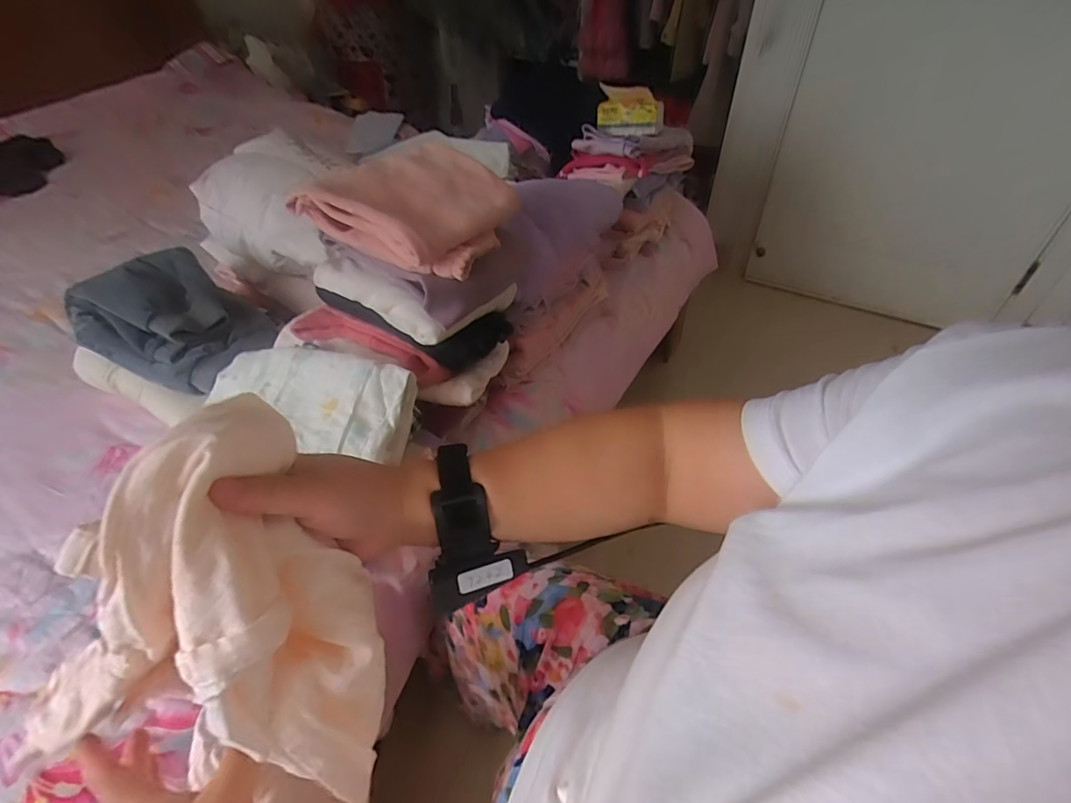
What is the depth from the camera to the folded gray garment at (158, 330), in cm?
77.0
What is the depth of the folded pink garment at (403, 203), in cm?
61.7
